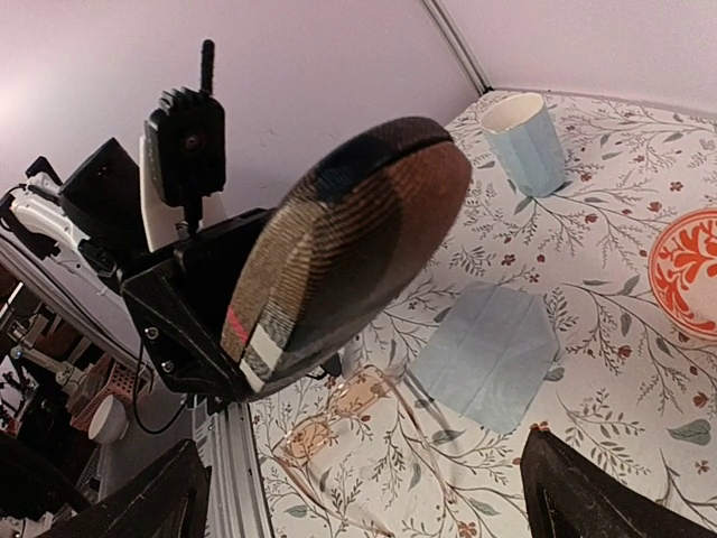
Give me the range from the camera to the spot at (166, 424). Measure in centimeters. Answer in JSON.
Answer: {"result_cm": 60.8}
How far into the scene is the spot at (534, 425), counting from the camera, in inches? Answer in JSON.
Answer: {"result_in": 10.4}
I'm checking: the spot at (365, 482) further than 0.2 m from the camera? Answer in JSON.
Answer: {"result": true}
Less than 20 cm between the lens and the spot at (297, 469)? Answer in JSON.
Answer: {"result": false}
